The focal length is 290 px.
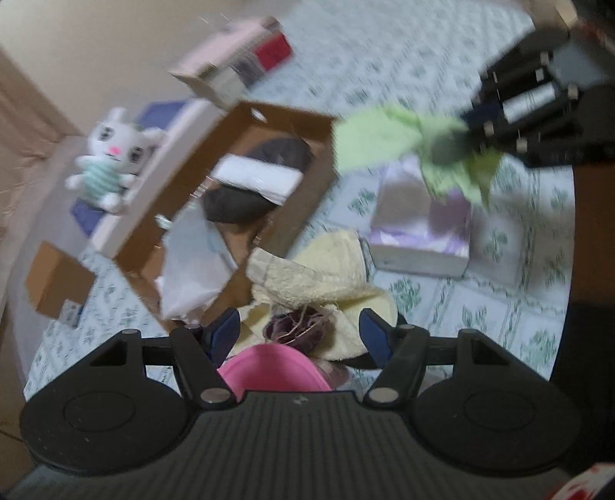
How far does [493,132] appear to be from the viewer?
12.7 centimetres

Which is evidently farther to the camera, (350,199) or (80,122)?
(80,122)

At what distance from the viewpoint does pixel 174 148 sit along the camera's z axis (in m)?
0.47

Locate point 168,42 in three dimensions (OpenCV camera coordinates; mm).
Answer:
(-666, -1017, 1074)

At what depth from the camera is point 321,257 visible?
0.945 ft

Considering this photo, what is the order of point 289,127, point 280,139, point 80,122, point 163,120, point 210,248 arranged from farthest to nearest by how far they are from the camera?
point 80,122 → point 163,120 → point 289,127 → point 280,139 → point 210,248

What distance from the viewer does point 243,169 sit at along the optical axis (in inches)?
13.91

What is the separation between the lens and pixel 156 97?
753 mm

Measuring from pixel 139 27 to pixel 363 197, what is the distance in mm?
1401

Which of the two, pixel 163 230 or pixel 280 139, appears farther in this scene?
pixel 163 230

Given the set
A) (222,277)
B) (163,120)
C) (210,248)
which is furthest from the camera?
(163,120)

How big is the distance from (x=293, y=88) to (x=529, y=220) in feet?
1.53

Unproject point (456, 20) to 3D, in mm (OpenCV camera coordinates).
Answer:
(411, -585, 493)

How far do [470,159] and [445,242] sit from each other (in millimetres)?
85

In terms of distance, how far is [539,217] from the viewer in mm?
257

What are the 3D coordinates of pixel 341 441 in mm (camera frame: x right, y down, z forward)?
(8, 39, 46)

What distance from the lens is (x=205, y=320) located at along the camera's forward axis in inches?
11.08

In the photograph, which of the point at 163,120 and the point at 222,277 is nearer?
the point at 222,277

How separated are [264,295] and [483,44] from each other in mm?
681

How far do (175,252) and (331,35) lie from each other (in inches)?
24.73

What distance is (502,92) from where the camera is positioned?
130mm

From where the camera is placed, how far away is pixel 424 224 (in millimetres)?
236

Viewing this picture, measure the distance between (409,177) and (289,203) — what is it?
131mm
